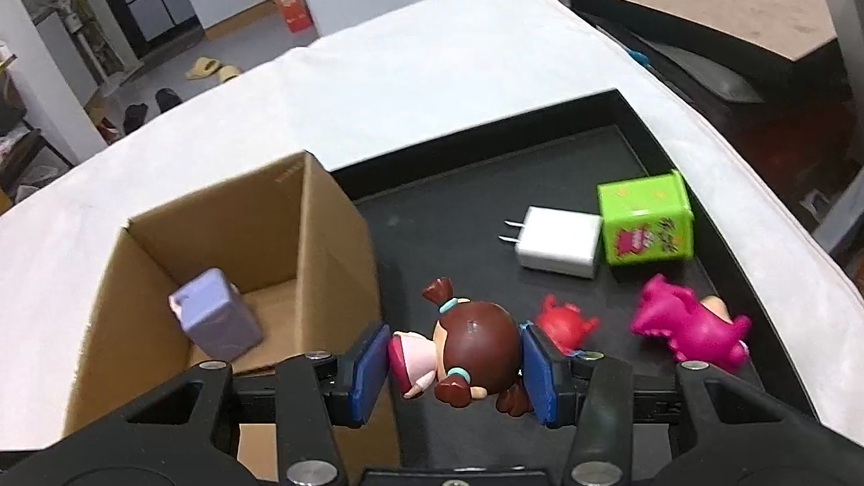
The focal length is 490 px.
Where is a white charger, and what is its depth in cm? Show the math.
Location: (555, 241)
Endpoints: (545, 270), (554, 209)
Apparent size = sqrt((554 - 545)^2 + (270 - 209)^2) = 62 px
Physical size ≈ 3.9 cm
Depth = focal length * physical size / apparent size = 490 * 3.9 / 62 = 30.8 cm
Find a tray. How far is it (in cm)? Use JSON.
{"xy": [435, 203], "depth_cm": 35.5}
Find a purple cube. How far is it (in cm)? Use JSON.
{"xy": [212, 311], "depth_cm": 26.3}
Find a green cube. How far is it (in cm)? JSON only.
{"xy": [645, 215], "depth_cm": 24.7}
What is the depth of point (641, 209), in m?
0.25
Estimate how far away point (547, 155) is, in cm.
35.9
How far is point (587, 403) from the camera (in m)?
0.08
